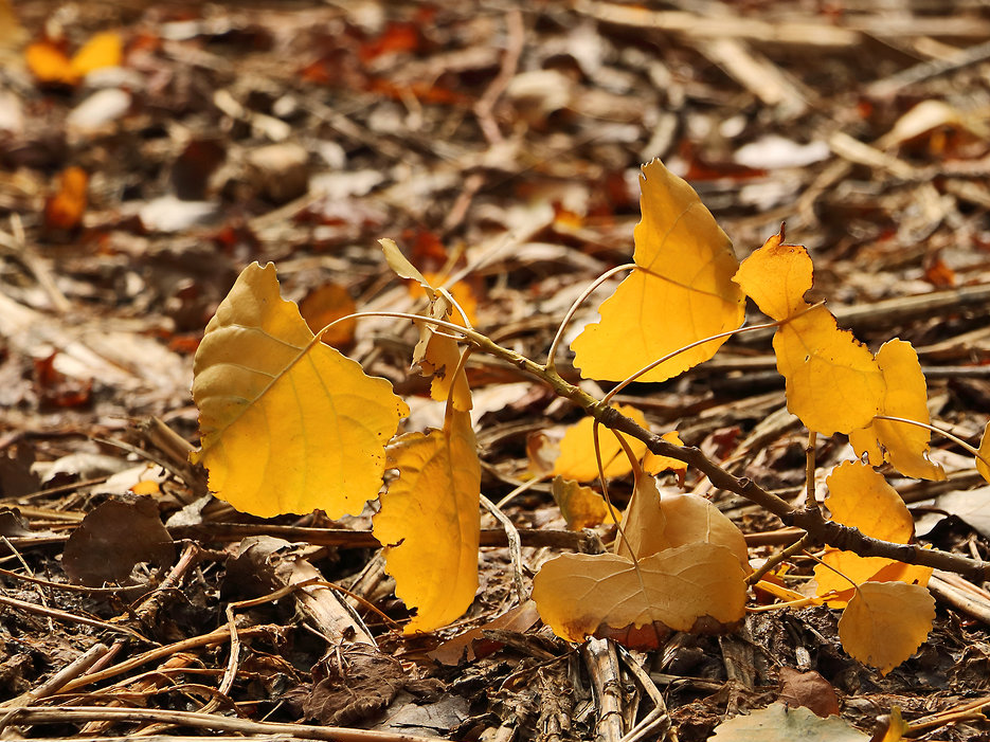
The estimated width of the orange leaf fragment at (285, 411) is 60 millimeters.
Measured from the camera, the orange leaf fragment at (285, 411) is 373 millimeters away.
